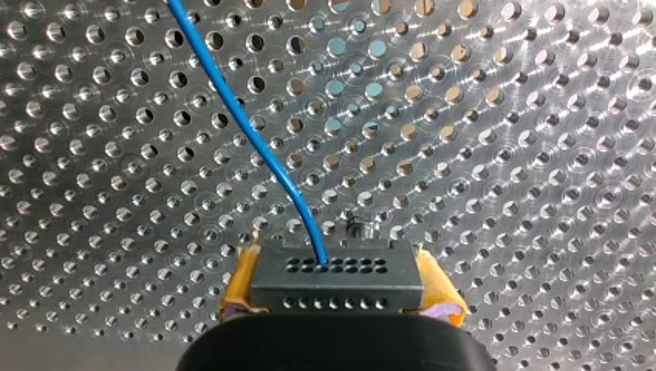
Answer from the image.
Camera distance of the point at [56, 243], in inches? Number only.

11.3

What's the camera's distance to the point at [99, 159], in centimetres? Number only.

26.3

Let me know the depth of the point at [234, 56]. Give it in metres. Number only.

0.234

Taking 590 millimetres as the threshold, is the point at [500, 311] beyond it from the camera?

No.

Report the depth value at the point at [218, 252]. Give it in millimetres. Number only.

282

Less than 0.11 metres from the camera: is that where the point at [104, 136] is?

No.

